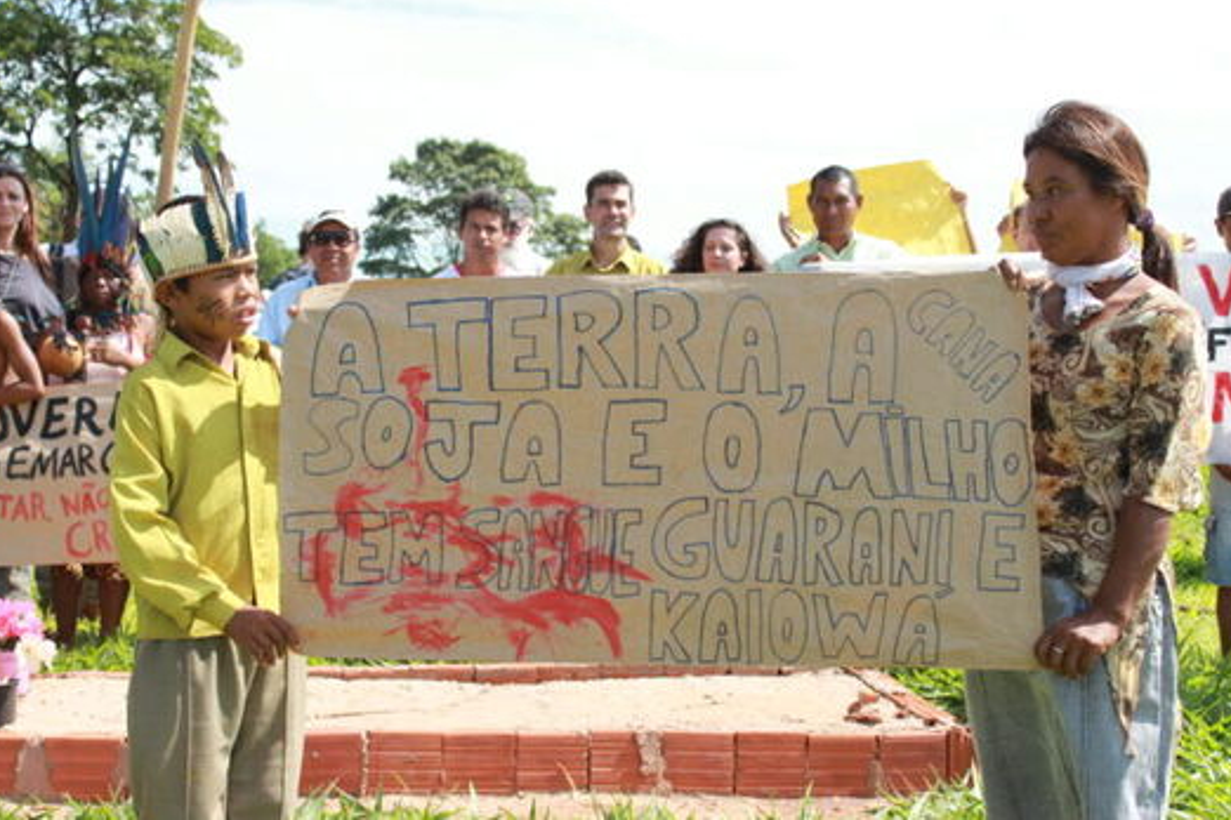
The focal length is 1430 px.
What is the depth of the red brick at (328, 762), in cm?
508.6
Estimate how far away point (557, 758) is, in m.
5.117
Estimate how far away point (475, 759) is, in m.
5.109
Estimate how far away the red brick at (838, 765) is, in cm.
512.9
